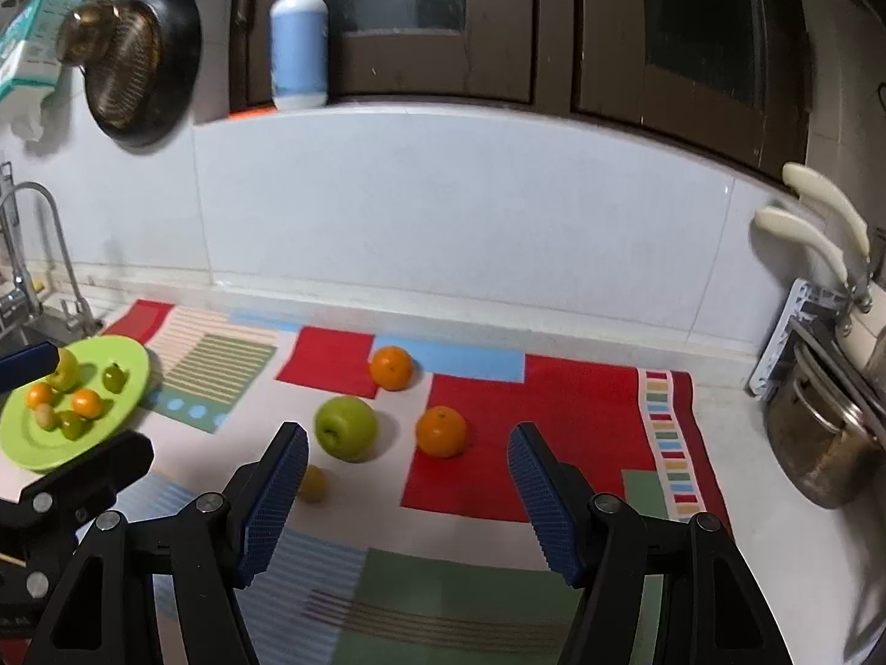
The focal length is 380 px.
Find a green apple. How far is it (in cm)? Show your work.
Location: (346, 424)
Edge pixels: (323, 404), (368, 449)
Apparent size = sqrt((368 - 323)^2 + (449 - 404)^2) = 64 px
Physical size ≈ 4.7 cm
Distance from the camera = focal length * physical size / apparent size = 380 * 4.7 / 64 = 27.9 cm
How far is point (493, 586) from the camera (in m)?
0.19
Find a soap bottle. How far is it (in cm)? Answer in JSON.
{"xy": [298, 16], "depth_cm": 26.6}
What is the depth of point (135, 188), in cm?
39.5
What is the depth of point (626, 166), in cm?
28.2
